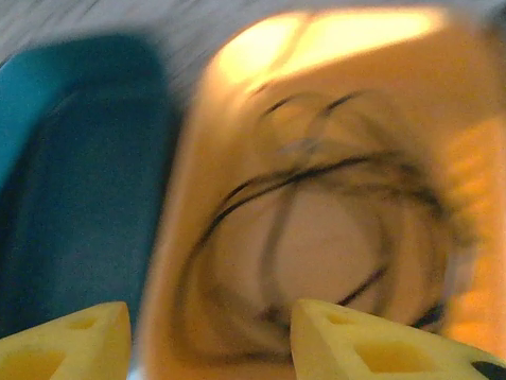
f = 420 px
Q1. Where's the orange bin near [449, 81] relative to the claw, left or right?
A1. Confirmed: right.

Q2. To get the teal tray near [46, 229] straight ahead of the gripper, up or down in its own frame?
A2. Shift down.

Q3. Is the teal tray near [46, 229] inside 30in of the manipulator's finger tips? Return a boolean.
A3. True

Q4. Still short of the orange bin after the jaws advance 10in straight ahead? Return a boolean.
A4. False

